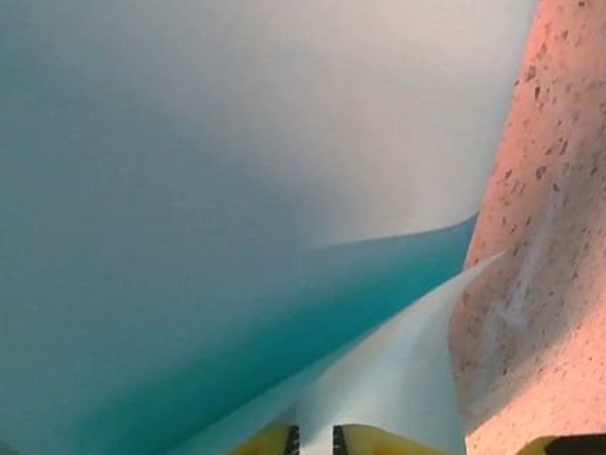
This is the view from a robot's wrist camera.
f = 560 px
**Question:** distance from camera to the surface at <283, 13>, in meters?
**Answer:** The surface at <283, 13> lies at roughly 0.06 m from the camera.

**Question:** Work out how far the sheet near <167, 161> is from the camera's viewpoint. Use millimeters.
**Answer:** The sheet near <167, 161> lies at roughly 59 mm from the camera.

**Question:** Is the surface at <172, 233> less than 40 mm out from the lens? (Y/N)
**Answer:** N

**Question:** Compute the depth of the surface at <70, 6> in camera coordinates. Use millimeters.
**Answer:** From where the picture was taken, the surface at <70, 6> is about 48 mm away.

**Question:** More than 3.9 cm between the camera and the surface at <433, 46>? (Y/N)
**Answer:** Y

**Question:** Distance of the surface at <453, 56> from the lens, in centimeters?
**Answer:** The camera is separated from the surface at <453, 56> by 9 cm.

